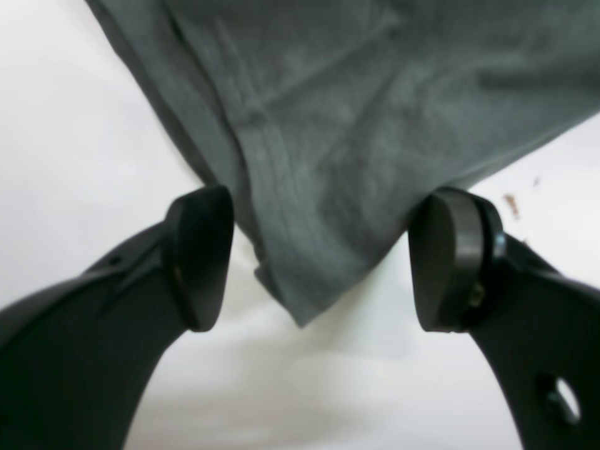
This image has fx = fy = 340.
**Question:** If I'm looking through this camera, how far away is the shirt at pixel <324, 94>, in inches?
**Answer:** 4.8 in

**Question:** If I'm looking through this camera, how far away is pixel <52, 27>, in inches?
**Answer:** 7.2 in

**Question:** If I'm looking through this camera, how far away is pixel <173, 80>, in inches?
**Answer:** 6.0 in

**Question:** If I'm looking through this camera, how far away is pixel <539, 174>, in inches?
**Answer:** 4.3 in

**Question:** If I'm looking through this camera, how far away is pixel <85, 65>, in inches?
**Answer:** 6.9 in

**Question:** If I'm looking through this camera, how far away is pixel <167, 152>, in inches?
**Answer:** 6.5 in

